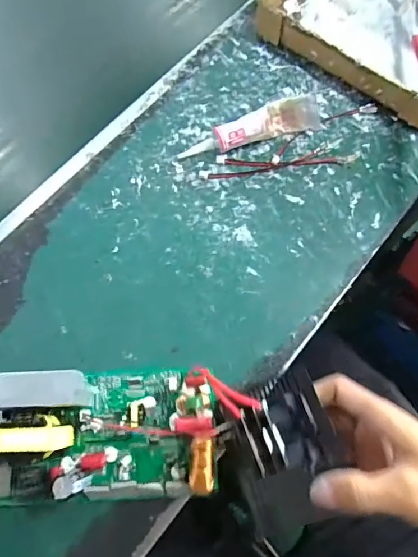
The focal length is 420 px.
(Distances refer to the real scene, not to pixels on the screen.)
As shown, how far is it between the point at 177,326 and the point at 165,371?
0.132ft

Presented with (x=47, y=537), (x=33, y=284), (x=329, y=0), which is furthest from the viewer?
(x=329, y=0)

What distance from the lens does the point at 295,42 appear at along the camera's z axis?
0.452m

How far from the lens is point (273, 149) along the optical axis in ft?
1.394

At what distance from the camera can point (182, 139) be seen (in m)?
0.428

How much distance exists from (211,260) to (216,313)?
0.165ft

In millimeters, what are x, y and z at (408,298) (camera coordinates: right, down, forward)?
(414, 42, 869)

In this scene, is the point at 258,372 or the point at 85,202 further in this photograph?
the point at 85,202

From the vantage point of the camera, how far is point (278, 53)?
46.8 centimetres

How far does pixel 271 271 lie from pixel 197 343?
0.310 ft

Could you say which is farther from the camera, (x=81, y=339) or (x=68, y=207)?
(x=68, y=207)

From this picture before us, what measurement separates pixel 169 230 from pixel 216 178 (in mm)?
72

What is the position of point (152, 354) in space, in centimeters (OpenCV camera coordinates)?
(-4.8, 6.5, 35.8)

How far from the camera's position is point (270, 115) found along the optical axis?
41.5 cm

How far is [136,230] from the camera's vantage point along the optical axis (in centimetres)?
39.5

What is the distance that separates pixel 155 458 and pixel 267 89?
0.382m

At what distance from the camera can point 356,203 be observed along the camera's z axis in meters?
0.407

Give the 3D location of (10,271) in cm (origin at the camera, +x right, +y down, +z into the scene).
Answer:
(-18.1, -0.7, 38.2)

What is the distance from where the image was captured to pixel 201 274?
37.9cm

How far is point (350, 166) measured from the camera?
42.2cm

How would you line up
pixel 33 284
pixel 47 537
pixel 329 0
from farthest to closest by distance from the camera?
1. pixel 329 0
2. pixel 33 284
3. pixel 47 537

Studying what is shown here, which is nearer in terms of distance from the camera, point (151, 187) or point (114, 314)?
point (114, 314)

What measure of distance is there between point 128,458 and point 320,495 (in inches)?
5.73
